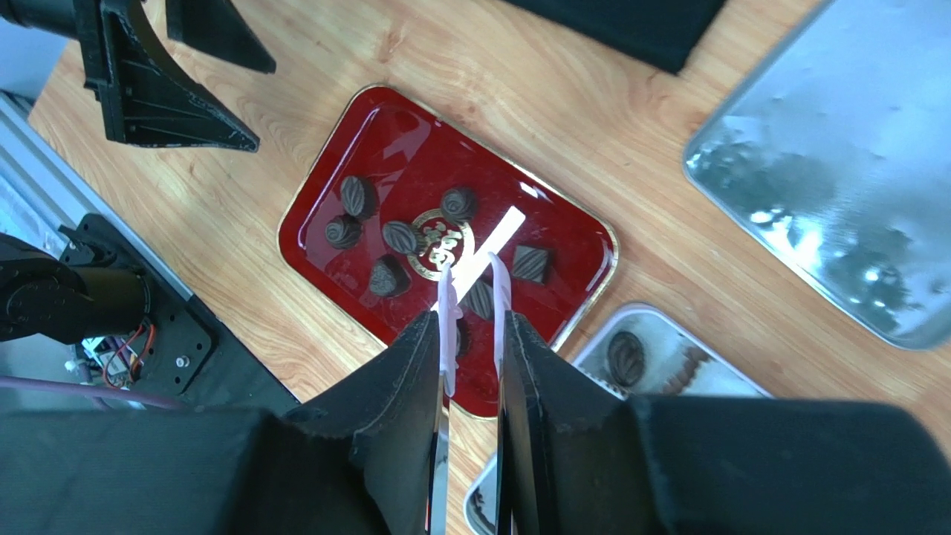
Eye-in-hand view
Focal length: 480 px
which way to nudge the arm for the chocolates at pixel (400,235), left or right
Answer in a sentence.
For the chocolates at pixel (400,235), it's left.
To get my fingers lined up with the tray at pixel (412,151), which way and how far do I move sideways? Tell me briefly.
4.5 cm left or so.
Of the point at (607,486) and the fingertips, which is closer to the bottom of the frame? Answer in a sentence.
The point at (607,486) is nearer the bottom of the frame than the fingertips.
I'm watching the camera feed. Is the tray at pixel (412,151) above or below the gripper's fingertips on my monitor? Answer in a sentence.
In the picture, the tray at pixel (412,151) is above the gripper's fingertips.
